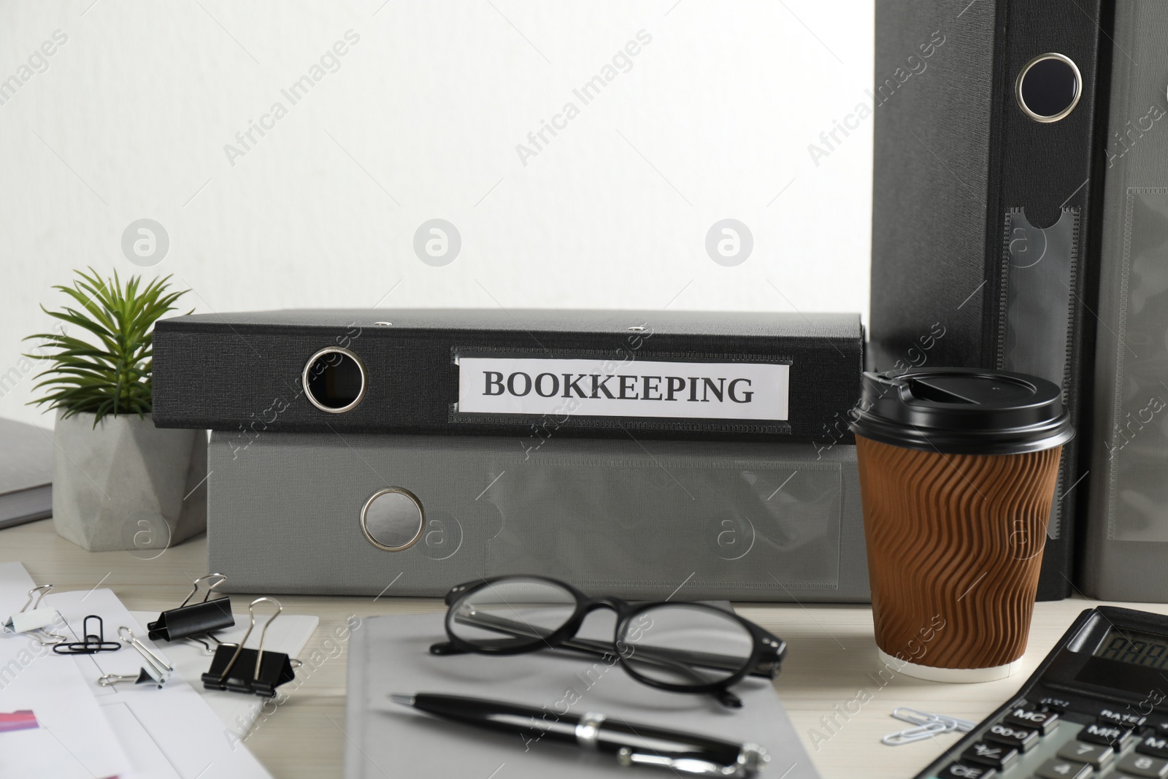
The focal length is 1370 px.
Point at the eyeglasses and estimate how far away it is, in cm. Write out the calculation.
Position in the image: (634, 642)
Edge pixels: (447, 604), (780, 660)
Size in pixels = sqrt((780 - 447)**2 + (660 - 604)**2) = 338 px
True size ~ 13.6 cm
Distance from the camera = focal length * true size / size in pixels = 1370 * 13.6 / 338 = 55.1 cm
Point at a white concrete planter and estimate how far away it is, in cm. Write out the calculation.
Position in the image: (128, 484)
Edge pixels: (52, 469), (206, 499)
Size in pixels = sqrt((206 - 52)**2 + (499 - 469)**2) = 157 px
True size ~ 8.0 cm
Distance from the camera = focal length * true size / size in pixels = 1370 * 8.0 / 157 = 69.8 cm
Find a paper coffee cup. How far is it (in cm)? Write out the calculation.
Position in the image: (955, 513)
Edge pixels: (949, 679), (965, 368)
Size in pixels = sqrt((965 - 949)**2 + (679 - 368)**2) = 311 px
True size ~ 12.3 cm
Distance from the camera = focal length * true size / size in pixels = 1370 * 12.3 / 311 = 54.2 cm
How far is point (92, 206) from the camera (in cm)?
87.8
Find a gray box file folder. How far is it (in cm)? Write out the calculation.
Position in the image: (535, 516)
Edge pixels: (208, 507), (858, 521)
Size in pixels = sqrt((858 - 208)**2 + (521 - 507)**2) = 650 px
True size ~ 29.9 cm
Distance from the camera = focal length * true size / size in pixels = 1370 * 29.9 / 650 = 63.0 cm
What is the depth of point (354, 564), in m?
0.635
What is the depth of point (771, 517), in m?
0.624
